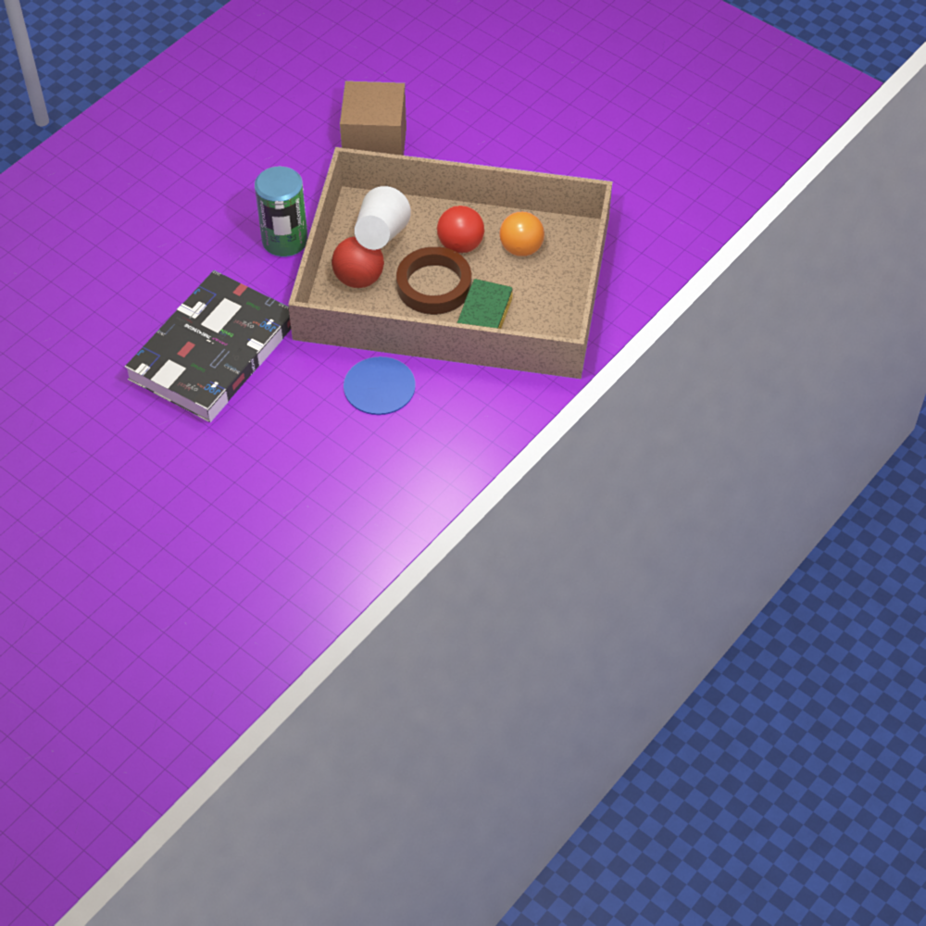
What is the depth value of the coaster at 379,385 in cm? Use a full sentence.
The camera is separated from the coaster at 379,385 by 251 centimeters.

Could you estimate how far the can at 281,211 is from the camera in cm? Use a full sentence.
The range from the camera to the can at 281,211 is 256 centimeters.

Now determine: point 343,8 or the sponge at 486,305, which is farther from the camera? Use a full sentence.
Comparing how far point 343,8 and the sponge at 486,305 are from the camera, the farther is point 343,8.

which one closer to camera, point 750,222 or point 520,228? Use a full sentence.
Of point 750,222 and point 520,228, the one in front from the camera's view is point 750,222.

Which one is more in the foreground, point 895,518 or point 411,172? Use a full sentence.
Of point 895,518 and point 411,172, the shallower in depth is point 411,172.

